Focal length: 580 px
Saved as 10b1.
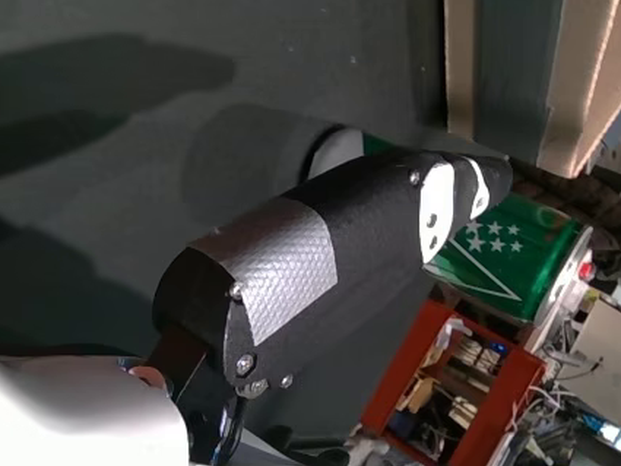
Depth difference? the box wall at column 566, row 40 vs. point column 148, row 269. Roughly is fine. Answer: 7 cm behind.
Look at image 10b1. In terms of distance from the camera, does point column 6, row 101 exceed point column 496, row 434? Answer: no
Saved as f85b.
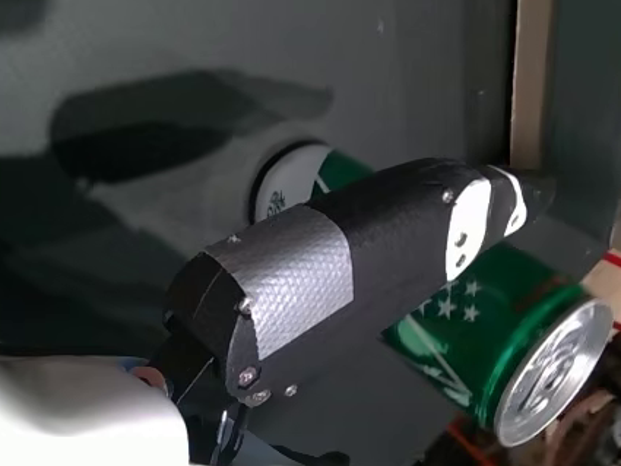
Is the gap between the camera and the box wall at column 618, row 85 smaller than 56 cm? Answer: yes
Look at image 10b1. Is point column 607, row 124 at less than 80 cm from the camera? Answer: yes
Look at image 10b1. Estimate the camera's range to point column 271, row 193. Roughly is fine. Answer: The depth is 27 cm.
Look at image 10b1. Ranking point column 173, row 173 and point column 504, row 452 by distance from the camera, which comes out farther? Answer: Point column 504, row 452 sits farther back.
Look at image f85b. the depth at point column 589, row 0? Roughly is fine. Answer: Close to 24 cm.
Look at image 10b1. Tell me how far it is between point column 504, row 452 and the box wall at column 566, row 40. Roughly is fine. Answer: I'd say 146 cm.
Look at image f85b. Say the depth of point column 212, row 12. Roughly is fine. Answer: About 19 cm from the camera.
